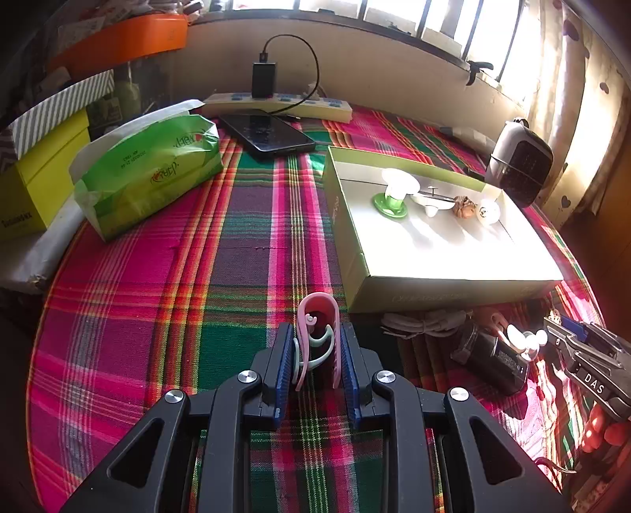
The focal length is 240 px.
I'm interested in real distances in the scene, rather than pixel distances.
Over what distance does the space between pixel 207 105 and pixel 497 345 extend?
47.6cm

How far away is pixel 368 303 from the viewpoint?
0.131m

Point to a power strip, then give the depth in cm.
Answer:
(275, 103), 32.4 cm

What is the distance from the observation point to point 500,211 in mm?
247

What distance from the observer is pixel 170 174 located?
162 millimetres

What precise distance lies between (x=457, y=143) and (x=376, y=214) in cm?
44.7

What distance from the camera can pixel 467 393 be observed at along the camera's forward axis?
62 millimetres

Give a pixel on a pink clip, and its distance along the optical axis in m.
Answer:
(304, 335), 0.113 m

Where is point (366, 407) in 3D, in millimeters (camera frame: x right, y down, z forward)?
(16, 44, 67)

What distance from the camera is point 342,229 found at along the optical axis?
15.5cm

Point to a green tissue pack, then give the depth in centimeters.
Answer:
(149, 166), 15.1 centimeters

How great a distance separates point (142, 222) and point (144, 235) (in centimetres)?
1.6

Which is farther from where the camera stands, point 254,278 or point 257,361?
point 254,278

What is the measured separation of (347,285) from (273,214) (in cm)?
8.7

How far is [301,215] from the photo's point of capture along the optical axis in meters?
0.189

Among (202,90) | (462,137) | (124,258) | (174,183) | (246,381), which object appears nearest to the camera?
(246,381)

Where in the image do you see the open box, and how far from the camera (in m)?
[465, 268], 0.183 m

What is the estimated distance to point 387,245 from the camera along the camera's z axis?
0.181m

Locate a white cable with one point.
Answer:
[422, 321]

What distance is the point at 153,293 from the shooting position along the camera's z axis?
0.129 meters

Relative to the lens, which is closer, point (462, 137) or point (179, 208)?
point (179, 208)

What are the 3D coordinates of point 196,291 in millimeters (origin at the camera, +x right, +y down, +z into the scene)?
(-73, 14, 136)

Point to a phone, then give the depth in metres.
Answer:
[272,134], 0.262 metres
